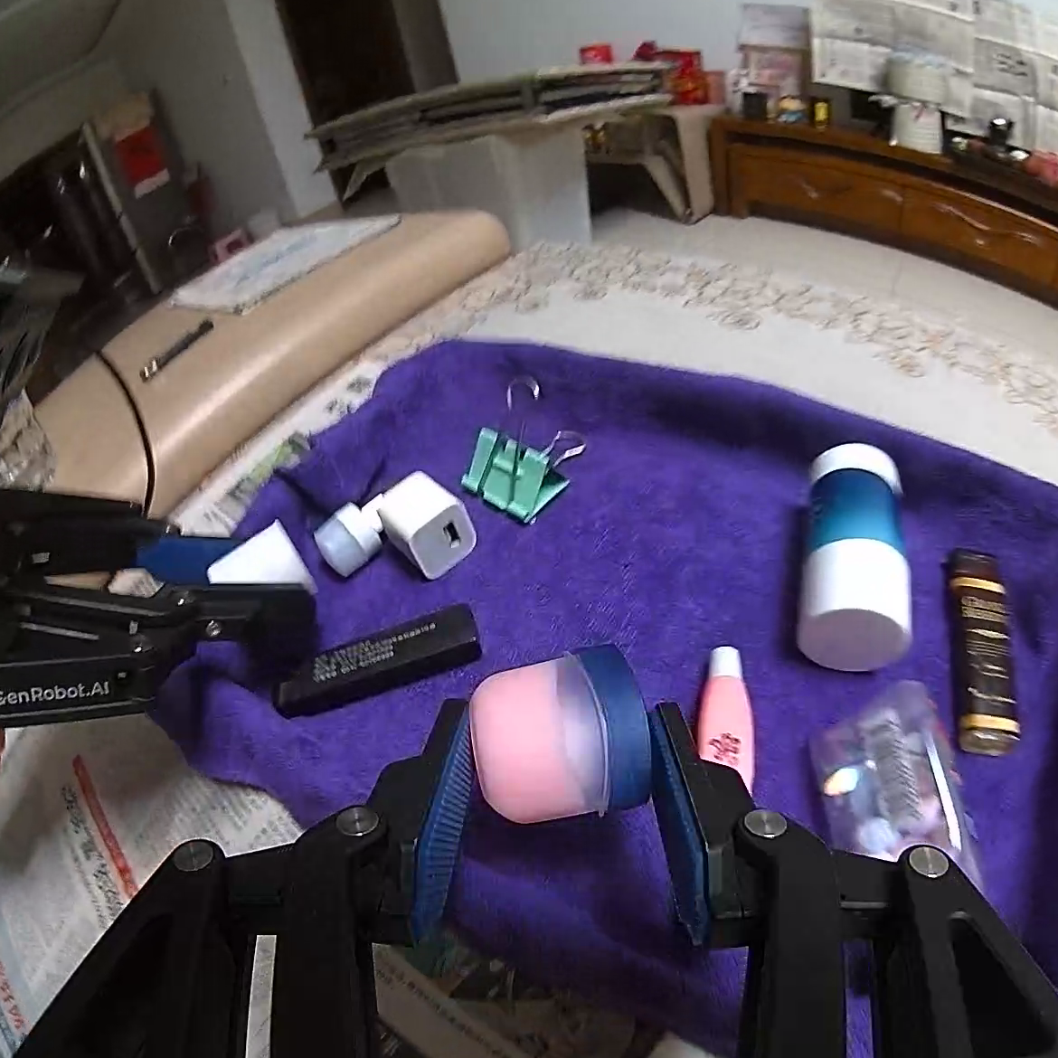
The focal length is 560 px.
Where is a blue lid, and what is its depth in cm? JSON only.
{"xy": [628, 732], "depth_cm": 10.5}
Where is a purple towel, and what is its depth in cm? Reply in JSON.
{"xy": [667, 552], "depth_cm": 20.6}
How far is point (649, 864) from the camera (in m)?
0.140
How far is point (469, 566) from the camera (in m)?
0.217
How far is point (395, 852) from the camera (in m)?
0.072
